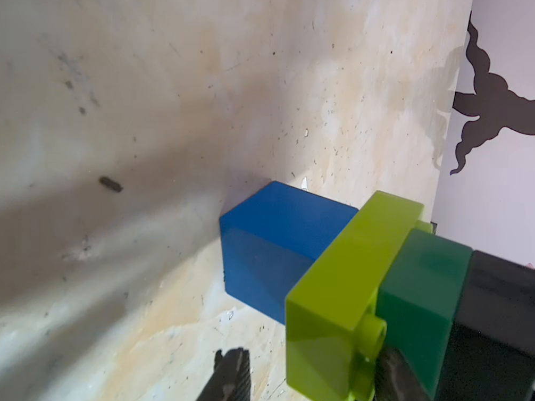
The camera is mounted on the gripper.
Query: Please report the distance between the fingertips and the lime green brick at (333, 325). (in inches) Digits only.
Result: 0.8
